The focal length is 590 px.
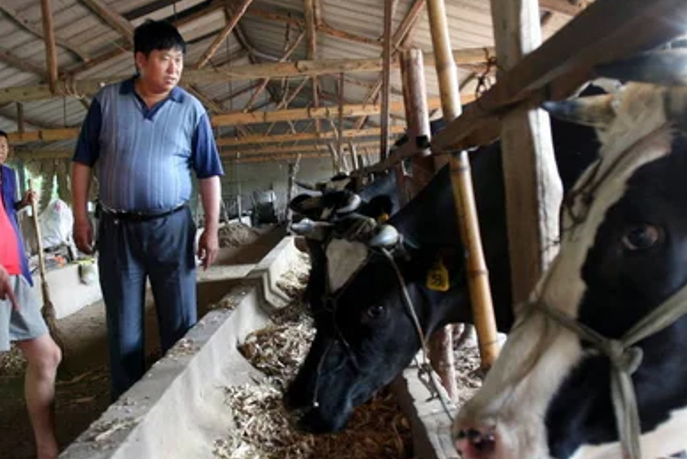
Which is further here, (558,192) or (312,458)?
(312,458)

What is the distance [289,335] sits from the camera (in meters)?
4.11

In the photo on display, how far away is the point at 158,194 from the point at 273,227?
15071mm

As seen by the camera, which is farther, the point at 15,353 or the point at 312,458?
the point at 15,353

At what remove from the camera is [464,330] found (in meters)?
4.70

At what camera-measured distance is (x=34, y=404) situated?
2.37m

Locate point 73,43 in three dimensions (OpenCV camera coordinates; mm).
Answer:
(-4974, -3416, 10857)

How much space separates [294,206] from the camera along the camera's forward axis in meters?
4.01

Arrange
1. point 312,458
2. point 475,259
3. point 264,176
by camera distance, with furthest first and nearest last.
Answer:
point 264,176 → point 312,458 → point 475,259

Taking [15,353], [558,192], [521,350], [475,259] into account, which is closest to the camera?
[521,350]

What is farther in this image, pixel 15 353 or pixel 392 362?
pixel 15 353

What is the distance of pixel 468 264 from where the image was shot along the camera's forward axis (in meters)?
2.17

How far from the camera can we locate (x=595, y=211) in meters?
1.03

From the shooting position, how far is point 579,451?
99cm

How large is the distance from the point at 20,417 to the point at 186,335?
1.38 m

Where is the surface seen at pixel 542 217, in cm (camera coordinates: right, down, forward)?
(47, -3, 142)

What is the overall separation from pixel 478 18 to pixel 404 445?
756 cm

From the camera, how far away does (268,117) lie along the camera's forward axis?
37.8ft

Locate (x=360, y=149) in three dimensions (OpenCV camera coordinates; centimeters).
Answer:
(61, -293, 2201)

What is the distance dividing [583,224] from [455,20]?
8668mm

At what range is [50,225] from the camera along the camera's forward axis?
33.0 feet

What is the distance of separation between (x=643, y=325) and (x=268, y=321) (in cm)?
395

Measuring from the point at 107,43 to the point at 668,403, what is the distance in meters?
12.5
